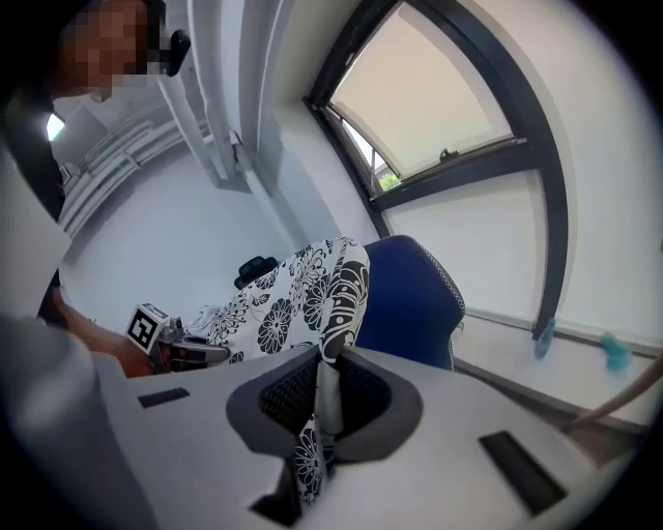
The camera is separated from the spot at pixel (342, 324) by 10.3 cm.
